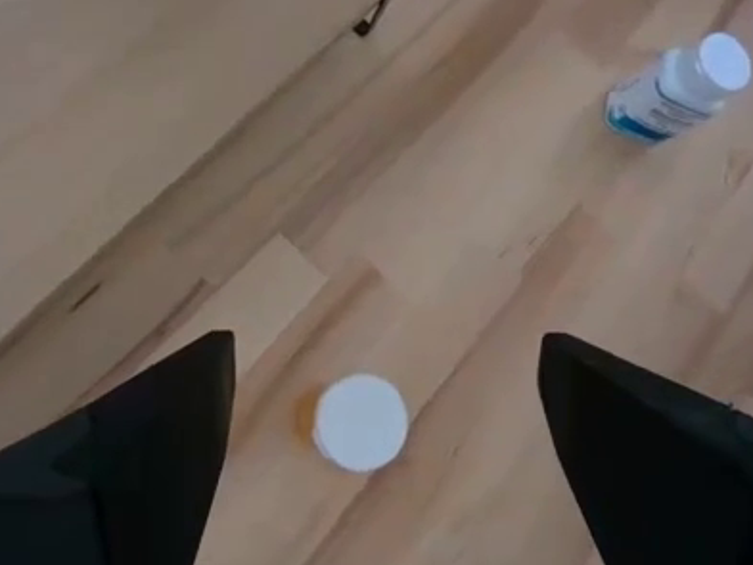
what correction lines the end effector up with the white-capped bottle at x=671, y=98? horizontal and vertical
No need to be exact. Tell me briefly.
Shift it 8 inches right and 1 inch up.
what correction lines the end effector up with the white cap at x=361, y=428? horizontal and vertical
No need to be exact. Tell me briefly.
Shift it 0 inches left and 5 inches down.
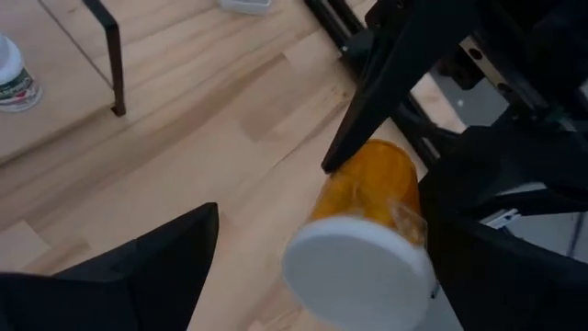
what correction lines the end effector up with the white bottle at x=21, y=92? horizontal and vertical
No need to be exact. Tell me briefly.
Shift it 10 inches left and 1 inch up.
